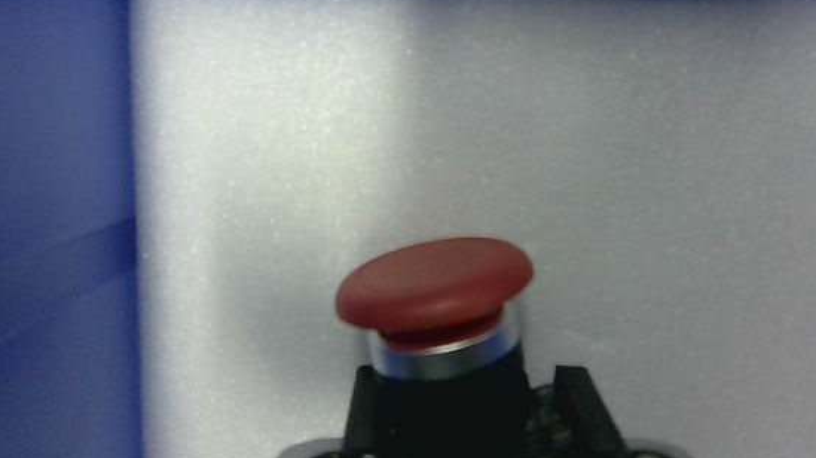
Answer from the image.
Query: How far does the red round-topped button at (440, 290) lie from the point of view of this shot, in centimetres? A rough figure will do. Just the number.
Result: 15
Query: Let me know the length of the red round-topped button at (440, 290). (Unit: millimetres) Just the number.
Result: 44
